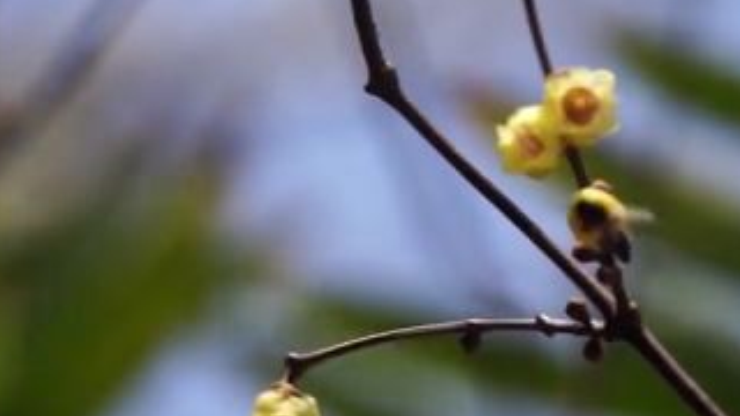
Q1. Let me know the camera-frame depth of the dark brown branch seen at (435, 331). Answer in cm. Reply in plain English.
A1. The dark brown branch seen at (435, 331) sits about 73.0 cm away.

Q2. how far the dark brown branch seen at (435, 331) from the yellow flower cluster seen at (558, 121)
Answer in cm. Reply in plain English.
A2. Best guess: 6.0 cm.

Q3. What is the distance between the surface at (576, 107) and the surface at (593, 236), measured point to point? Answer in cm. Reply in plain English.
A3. That's roughly 3.3 cm.

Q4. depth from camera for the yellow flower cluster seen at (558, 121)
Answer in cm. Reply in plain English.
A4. Estimated at 71.7 cm.

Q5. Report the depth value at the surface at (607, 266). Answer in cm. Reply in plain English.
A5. I'd say 71.0 cm.

